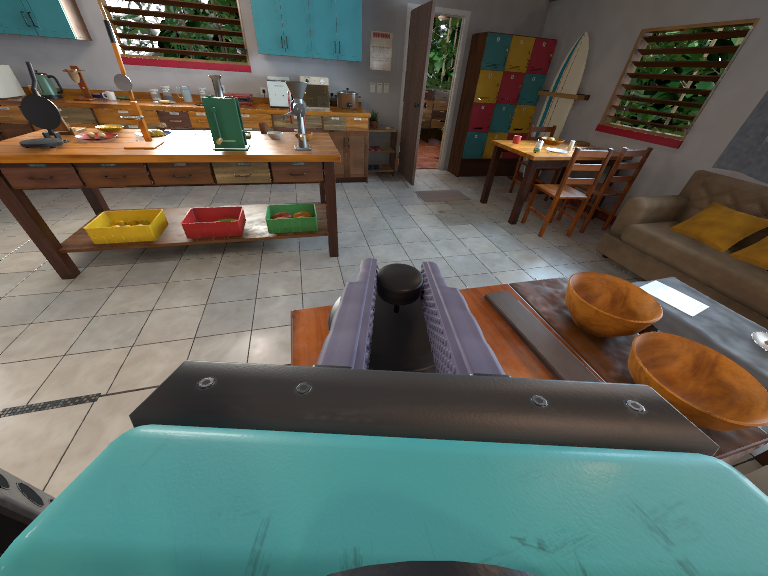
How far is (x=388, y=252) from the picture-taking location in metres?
2.686

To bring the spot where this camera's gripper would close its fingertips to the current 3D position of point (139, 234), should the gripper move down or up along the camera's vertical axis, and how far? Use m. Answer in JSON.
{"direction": "up", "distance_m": 0.386}

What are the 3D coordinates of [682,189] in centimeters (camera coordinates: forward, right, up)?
(268.3, 280.2, 92.5)

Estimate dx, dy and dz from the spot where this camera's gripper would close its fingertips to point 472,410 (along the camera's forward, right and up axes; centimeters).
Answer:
(-14.0, 1.0, -3.8)

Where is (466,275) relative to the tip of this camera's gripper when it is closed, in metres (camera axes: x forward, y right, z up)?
(2.250, 0.699, 0.098)

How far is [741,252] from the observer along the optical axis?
2.097 meters

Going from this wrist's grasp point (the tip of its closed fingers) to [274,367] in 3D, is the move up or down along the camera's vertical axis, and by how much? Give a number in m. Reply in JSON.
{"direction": "down", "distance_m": 0.030}

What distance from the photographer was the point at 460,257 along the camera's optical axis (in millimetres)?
2691

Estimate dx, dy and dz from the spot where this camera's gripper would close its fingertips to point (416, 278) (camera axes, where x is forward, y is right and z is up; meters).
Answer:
(-0.024, 0.010, -0.003)

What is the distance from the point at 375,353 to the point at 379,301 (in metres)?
0.048

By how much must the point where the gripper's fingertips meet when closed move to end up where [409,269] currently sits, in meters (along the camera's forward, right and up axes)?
(-0.018, 0.006, 0.003)

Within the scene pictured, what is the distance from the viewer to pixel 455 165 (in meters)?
4.794

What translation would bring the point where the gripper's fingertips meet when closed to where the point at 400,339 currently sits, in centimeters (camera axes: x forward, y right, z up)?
(-2.1, 0.0, -4.3)

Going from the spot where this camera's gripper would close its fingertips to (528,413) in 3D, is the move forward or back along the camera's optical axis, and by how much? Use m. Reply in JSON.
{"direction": "back", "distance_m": 0.140}

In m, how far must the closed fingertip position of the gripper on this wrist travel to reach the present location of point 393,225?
3.031

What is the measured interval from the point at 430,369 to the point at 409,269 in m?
0.065

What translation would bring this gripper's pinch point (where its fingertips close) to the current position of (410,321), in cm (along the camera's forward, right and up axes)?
(-0.8, 0.8, -3.2)

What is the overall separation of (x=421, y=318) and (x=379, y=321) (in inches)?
1.19

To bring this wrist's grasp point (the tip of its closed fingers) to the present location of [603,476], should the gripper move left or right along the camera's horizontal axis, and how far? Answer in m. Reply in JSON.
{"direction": "right", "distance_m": 0.031}

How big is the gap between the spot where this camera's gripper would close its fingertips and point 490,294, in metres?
0.630
